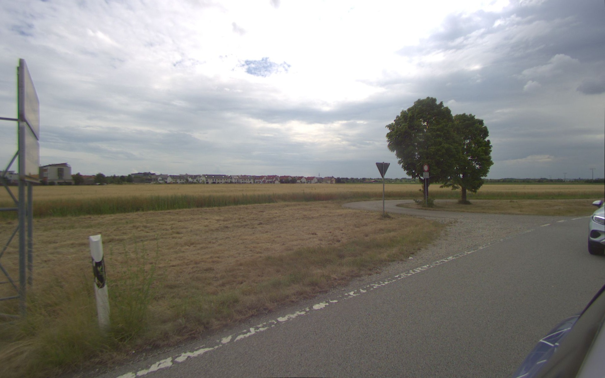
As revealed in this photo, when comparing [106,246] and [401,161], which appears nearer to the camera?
[106,246]

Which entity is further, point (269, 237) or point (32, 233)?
point (32, 233)

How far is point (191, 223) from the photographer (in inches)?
495

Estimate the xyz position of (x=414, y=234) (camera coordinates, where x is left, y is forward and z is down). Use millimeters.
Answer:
(-3533, 9517, 1450)

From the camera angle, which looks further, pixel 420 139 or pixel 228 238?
pixel 420 139

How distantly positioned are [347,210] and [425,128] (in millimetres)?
9857

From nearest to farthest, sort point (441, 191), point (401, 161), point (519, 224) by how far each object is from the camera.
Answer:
point (519, 224) → point (401, 161) → point (441, 191)

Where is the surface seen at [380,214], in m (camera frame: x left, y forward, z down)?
(-4.09, 15.56, 1.38)

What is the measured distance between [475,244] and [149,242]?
9030 millimetres

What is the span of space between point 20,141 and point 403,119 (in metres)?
23.8

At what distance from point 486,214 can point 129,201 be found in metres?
20.6

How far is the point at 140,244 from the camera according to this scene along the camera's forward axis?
853 cm

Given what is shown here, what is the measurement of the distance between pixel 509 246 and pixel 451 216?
8.66 metres

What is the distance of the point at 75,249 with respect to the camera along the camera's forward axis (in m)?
7.95

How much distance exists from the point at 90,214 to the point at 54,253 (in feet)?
34.0

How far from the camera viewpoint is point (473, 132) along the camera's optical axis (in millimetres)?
28340

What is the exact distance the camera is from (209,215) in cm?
1589

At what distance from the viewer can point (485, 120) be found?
29.8 meters

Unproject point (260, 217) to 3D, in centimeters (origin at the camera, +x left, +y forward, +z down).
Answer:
(177, 1473, 147)

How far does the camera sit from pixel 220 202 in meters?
22.5

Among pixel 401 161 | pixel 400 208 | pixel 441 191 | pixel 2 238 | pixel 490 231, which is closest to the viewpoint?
pixel 2 238

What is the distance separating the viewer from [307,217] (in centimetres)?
1521

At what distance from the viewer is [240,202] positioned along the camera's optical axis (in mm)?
23589
